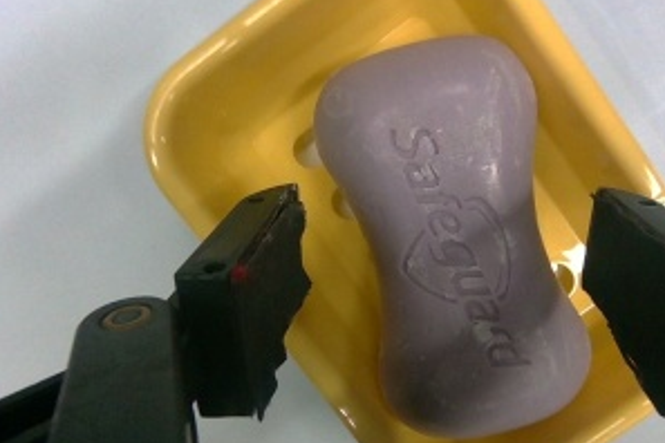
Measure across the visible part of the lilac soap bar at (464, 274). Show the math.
Actual span ~ 8.4 cm
Opposite edges: (407, 46), (503, 430)
Span in the image = sqrt((503 - 407)**2 + (430 - 46)**2) = 396 px
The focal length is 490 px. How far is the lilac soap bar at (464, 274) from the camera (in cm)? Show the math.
Depth = focal length * actual span / span in the image = 490 * 8.4 / 396 = 10.4 cm
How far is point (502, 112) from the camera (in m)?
0.101
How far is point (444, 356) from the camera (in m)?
0.106
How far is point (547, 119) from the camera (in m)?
0.121
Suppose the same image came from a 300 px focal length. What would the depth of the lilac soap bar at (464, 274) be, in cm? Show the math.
Depth = focal length * actual span / span in the image = 300 * 8.4 / 396 = 6.4 cm
